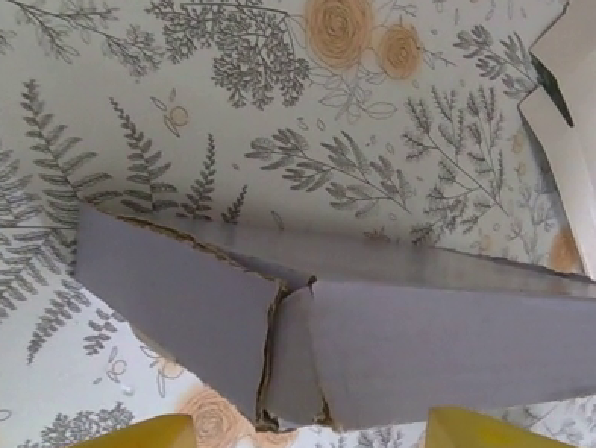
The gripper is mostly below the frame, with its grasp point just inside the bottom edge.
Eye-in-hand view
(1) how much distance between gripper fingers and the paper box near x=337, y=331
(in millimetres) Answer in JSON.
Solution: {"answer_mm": 28}
